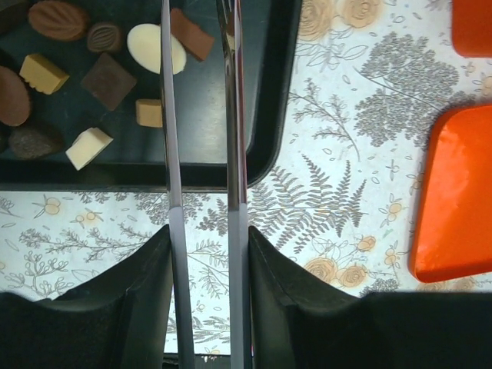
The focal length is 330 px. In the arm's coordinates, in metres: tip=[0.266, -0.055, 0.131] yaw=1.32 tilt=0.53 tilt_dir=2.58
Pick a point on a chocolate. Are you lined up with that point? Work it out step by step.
Chocolate: at (108, 82)
Spot straight below the gripper: (184, 156)
Gap right in the picture ≈ -0.051 m
Gap up in the picture ≈ 0.057 m
Picture right, in the arm's axes = (cos(yaw), sin(yaw)) = (cos(1.32), sin(1.32)) = (0.248, 0.969)
Picture up, in the arm's axes = (-sin(yaw), cos(yaw)) = (-0.969, 0.248)
Move = gap right × picture right + gap up × picture up = -0.051 × (0.248, 0.969) + 0.057 × (-0.969, 0.248) = (-0.068, -0.035) m
Target = tip + move = (0.266, -0.055) + (-0.068, -0.035) = (0.198, -0.090) m
Distance to move = √((-0.068)² + (-0.035)²) = 0.076 m
Lined up (within 0.02 m)? 0.076 ≥ 0.02, so no
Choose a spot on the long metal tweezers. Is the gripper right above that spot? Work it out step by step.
Long metal tweezers: at (176, 211)
Spot straight below the gripper: (184, 156)
Gap right in the picture ≈ -0.015 m
Gap up in the picture ≈ 0.016 m (as if seen from straight overhead; perspective puts the point's pixel below the landing spot)
Picture right, in the arm's axes = (cos(yaw), sin(yaw)) = (cos(1.32), sin(1.32)) = (0.248, 0.969)
Picture up, in the arm's axes = (-sin(yaw), cos(yaw)) = (-0.969, 0.248)
Move = gap right × picture right + gap up × picture up = -0.015 × (0.248, 0.969) + 0.016 × (-0.969, 0.248) = (-0.019, -0.011) m
Target = tip + move = (0.266, -0.055) + (-0.019, -0.011) = (0.247, -0.066) m
Distance to move = √((-0.019)² + (-0.011)²) = 0.022 m
Lined up (within 0.02 m)? 0.022 ≥ 0.02, so no
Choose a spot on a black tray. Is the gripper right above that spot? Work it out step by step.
Black tray: at (126, 169)
Spot straight below the gripper: (184, 156)
Gap right in the picture ≈ -0.046 m
Gap up in the picture ≈ -0.007 m
Picture right, in the arm's axes = (cos(yaw), sin(yaw)) = (cos(1.32), sin(1.32)) = (0.248, 0.969)
Picture up, in the arm's axes = (-sin(yaw), cos(yaw)) = (-0.969, 0.248)
Move = gap right × picture right + gap up × picture up = -0.046 × (0.248, 0.969) + (-0.007) × (-0.969, 0.248) = (-0.005, -0.046) m
Target = tip + move = (0.266, -0.055) + (-0.005, -0.046) = (0.261, -0.101) m
Distance to move = √((-0.005)² + (-0.046)²) = 0.046 m
Lined up (within 0.02 m)? 0.046 ≥ 0.02, so no
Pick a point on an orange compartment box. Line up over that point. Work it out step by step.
Orange compartment box: at (477, 230)
Spot straight below the gripper: (184, 156)
Gap right in the picture ≈ 0.303 m
Gap up in the picture ≈ -0.093 m
Picture right, in the arm's axes = (cos(yaw), sin(yaw)) = (cos(1.32), sin(1.32)) = (0.248, 0.969)
Picture up, in the arm's axes = (-sin(yaw), cos(yaw)) = (-0.969, 0.248)
Move = gap right × picture right + gap up × picture up = 0.303 × (0.248, 0.969) + (-0.093) × (-0.969, 0.248) = (0.165, 0.271) m
Target = tip + move = (0.266, -0.055) + (0.165, 0.271) = (0.431, 0.216) m
Distance to move = √(0.165² + 0.271²) = 0.317 m
Lined up before the move (within 0.02 m)? 0.317 ≥ 0.02, so no
